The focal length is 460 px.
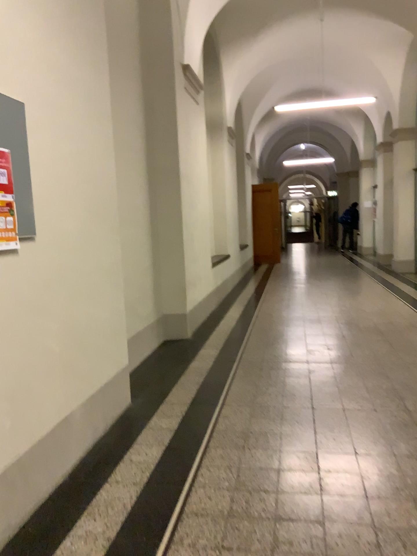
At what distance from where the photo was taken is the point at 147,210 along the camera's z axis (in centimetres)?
484

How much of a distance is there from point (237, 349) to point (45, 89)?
9.92 ft

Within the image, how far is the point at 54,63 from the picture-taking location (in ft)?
7.48

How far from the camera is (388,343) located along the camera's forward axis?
14.9 feet

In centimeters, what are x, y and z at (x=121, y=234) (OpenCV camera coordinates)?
(-67, -29, 360)

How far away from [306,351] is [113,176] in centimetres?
244

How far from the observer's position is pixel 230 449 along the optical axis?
2564 mm

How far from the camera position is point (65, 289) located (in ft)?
7.76

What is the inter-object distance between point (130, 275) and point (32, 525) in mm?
2055

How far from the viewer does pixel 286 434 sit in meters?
2.72

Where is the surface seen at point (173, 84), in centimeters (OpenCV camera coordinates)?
(-36, -199, 490)

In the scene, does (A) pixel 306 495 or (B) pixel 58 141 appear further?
(B) pixel 58 141

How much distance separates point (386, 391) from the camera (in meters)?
3.35

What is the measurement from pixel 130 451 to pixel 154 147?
3228mm

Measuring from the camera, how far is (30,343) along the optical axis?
2.05m

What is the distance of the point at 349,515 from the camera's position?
1.96 m

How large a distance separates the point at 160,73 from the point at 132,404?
335cm

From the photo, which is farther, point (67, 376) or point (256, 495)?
point (67, 376)

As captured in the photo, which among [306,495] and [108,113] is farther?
[108,113]

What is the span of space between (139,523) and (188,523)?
0.21 metres

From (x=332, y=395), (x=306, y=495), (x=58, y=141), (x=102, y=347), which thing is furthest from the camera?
(x=332, y=395)

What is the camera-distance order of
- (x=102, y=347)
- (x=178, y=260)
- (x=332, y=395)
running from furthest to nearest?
1. (x=178, y=260)
2. (x=332, y=395)
3. (x=102, y=347)

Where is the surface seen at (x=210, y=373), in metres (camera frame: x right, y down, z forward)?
(0.03, 0.85, 3.87)
